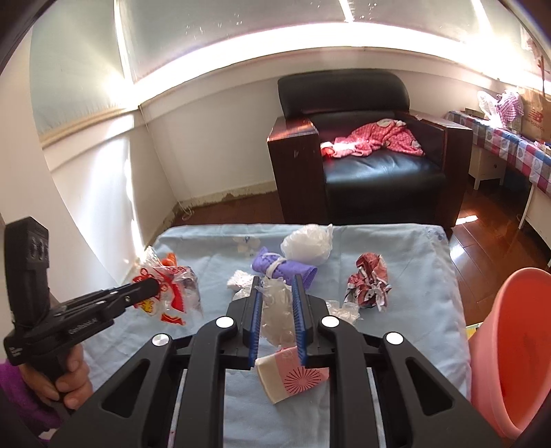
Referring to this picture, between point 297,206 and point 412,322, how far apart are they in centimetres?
65.7

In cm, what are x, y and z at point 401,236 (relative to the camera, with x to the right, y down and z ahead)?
(17.4, 1.4, 25.9)

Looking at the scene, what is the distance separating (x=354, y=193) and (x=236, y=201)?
0.99 m

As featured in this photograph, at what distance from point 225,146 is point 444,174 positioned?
1292 millimetres

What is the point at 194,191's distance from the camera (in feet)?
5.11

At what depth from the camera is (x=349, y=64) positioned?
94.3 cm

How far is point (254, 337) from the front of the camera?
7.1cm

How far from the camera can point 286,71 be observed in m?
1.00

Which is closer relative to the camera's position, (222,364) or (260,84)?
(222,364)

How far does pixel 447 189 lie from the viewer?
687mm

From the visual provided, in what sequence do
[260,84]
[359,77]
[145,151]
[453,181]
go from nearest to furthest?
1. [453,181]
2. [359,77]
3. [260,84]
4. [145,151]

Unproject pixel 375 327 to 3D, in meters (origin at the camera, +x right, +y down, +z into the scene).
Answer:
(0.104, 0.106, 0.187)

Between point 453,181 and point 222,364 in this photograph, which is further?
point 453,181

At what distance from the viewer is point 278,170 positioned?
0.72m

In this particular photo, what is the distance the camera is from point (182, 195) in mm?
1573

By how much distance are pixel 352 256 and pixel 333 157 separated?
28.24 inches

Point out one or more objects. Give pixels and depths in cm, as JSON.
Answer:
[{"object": "white packet", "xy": [238, 279], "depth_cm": 27.0}, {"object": "white plastic ball", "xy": [306, 244], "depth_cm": 24.8}, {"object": "black armchair", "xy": [361, 162], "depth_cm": 80.3}, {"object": "pink paper cup", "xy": [293, 375], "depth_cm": 11.6}, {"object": "red patterned crumple", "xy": [368, 286], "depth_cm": 20.9}, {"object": "purple roll", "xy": [282, 268], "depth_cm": 24.5}]

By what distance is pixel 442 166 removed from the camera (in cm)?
65.4
